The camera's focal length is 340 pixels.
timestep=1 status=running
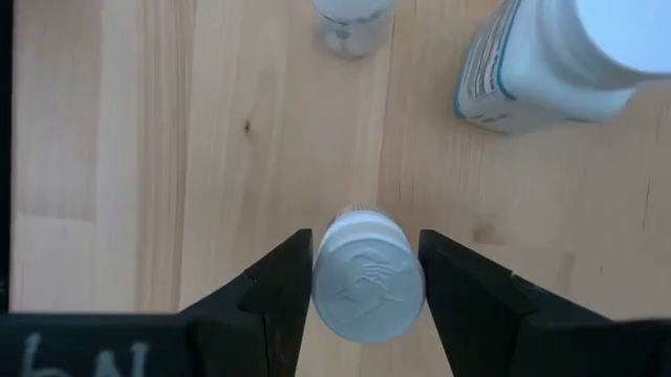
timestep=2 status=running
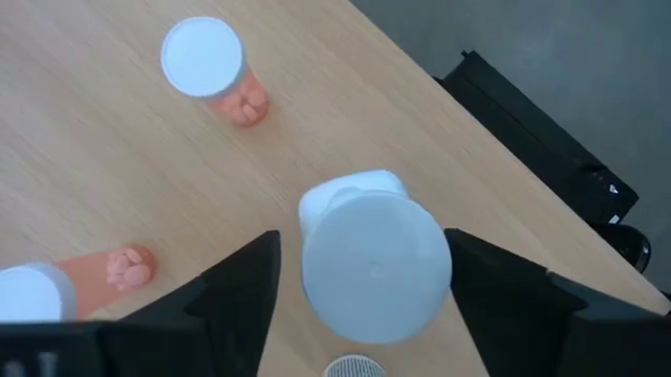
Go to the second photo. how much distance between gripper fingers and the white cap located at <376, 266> About 2.3 cm straight-line.
